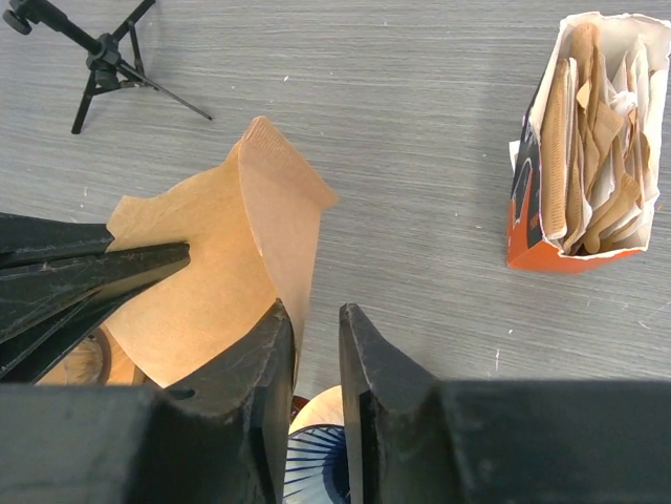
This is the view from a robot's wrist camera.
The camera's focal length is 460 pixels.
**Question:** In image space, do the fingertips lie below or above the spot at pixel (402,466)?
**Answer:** above

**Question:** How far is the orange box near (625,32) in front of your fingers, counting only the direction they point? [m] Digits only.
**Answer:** 0.184

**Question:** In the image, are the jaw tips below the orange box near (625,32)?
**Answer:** yes

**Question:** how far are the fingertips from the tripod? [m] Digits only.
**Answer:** 0.443

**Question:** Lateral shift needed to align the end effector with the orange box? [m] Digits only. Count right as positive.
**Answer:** 0.178

